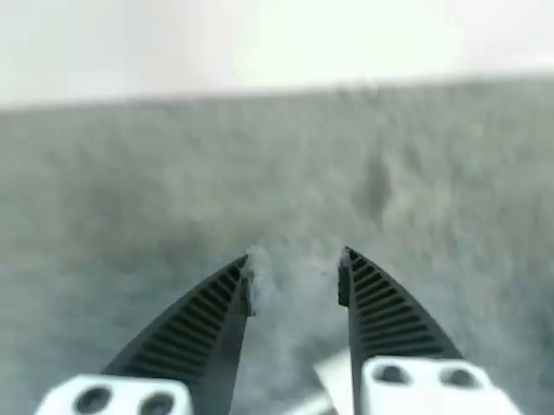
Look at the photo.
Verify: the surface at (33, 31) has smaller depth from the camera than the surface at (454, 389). No.
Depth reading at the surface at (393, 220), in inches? 7.0 in.
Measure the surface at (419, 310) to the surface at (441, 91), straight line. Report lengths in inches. 5.8 in.
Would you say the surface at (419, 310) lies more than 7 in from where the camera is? No.
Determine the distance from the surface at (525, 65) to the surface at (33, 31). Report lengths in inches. 10.4 in.
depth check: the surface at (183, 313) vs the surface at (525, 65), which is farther The surface at (525, 65).
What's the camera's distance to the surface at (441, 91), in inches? 8.2 in.
